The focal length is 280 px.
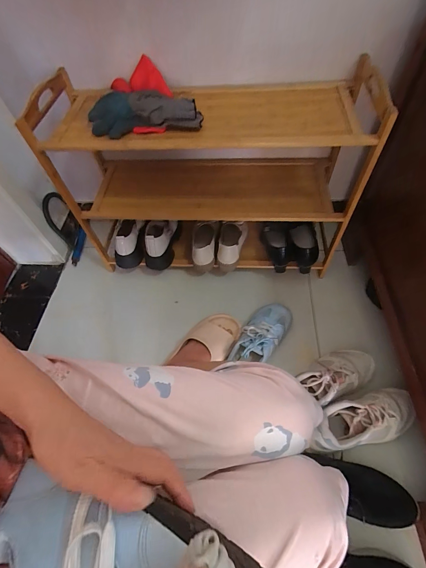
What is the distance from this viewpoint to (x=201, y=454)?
29.7cm

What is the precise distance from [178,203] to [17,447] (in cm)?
60.9

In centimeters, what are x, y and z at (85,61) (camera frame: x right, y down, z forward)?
(-32.5, -56.7, 72.2)

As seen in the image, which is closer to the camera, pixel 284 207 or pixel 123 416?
pixel 123 416

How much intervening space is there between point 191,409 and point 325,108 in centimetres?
57.0

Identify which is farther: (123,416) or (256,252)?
(256,252)

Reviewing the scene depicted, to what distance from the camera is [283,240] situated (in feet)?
2.757

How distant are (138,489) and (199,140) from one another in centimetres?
54.6

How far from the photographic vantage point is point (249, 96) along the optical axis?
589mm

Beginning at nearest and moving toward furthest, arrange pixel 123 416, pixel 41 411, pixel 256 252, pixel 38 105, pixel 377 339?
1. pixel 41 411
2. pixel 123 416
3. pixel 38 105
4. pixel 377 339
5. pixel 256 252

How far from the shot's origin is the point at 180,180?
0.784m

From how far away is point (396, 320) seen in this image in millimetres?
742

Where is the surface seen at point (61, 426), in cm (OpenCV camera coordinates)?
(-11.7, 11.0, 21.7)

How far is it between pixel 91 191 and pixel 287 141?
2.238 feet

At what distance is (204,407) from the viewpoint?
0.999 feet

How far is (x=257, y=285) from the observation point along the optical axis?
87.9cm

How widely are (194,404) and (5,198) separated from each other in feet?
2.357

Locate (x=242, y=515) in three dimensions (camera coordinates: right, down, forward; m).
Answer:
(0.028, 0.212, 0.259)

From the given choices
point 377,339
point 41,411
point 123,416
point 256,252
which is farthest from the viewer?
point 256,252

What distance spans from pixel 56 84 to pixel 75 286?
547 mm

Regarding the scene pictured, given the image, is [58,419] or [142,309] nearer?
[58,419]

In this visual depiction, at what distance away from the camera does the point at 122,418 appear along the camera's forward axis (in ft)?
0.973

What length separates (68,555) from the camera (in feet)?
0.612
